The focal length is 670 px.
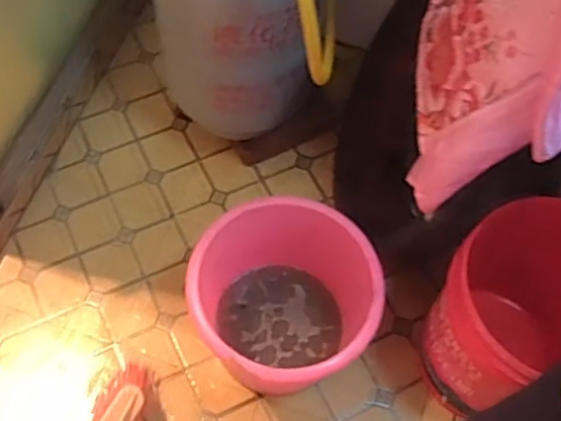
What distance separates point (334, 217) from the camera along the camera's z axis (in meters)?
1.132

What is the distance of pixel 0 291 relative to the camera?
135.7cm

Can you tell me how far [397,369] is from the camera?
133.6 cm

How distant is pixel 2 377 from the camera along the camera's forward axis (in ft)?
4.213

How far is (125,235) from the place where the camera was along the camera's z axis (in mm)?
1434

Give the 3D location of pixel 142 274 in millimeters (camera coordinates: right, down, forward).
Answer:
(-291, 135, 1393)

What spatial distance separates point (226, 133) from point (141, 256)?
320 millimetres

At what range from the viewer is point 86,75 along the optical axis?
1.574 m

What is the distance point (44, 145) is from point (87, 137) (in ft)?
0.338

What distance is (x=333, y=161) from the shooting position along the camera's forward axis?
1544mm

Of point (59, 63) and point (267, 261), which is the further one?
point (59, 63)

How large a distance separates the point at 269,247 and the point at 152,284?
273 mm

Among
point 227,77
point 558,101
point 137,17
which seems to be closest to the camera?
point 558,101

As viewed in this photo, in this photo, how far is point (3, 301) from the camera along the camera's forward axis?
134.6 centimetres

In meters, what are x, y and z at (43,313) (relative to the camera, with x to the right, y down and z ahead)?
(-0.481, 0.209, 1.340)

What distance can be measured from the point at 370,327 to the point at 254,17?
21.39 inches

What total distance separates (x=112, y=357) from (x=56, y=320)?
0.488 ft

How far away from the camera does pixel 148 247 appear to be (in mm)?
1427

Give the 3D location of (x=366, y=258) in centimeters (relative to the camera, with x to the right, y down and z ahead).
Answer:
(14.2, 7.9, 110.6)

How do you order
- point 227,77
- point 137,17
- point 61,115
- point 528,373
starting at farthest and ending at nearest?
1. point 137,17
2. point 61,115
3. point 227,77
4. point 528,373

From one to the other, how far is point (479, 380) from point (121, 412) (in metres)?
0.613

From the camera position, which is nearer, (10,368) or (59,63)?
(10,368)

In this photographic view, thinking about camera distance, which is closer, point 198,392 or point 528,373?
point 528,373
